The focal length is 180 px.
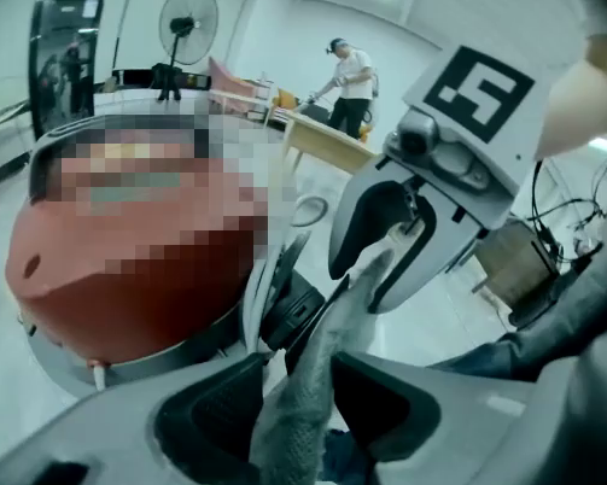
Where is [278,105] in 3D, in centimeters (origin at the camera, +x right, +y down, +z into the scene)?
(-42.6, -241.8, 283.6)

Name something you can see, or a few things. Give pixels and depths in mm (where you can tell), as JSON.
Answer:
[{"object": "dust bag", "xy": [295, 442]}, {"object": "black round inlet", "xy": [295, 311], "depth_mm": 112}]

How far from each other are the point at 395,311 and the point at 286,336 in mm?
810

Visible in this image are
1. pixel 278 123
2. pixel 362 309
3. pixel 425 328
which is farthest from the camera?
pixel 278 123

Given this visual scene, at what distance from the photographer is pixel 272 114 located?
9.506 feet

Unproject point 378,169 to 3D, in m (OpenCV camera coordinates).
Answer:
(0.060, -0.060, 0.139)

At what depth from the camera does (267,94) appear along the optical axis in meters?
3.020

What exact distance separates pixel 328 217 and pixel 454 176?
107.2cm

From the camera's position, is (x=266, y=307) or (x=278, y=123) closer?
(x=266, y=307)

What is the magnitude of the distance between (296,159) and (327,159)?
18.61 inches

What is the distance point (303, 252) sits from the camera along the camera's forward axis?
808 millimetres

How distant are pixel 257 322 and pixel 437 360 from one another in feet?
3.066

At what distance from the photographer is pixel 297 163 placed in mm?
1248

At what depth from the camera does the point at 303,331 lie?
0.364ft

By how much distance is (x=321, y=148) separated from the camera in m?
0.794

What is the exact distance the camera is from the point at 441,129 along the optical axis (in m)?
0.091

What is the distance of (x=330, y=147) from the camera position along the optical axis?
0.777 meters

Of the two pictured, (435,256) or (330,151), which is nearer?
(435,256)
